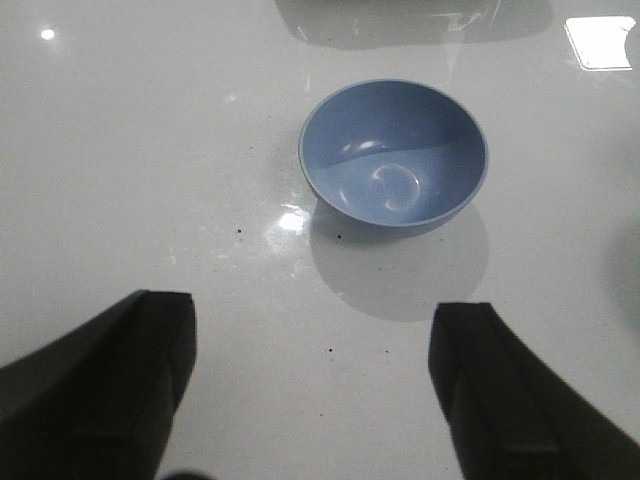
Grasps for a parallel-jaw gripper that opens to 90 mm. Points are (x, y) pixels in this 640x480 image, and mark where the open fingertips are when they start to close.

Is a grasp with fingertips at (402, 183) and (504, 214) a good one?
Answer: Yes

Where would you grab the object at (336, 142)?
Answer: [[406, 173], [505, 212]]

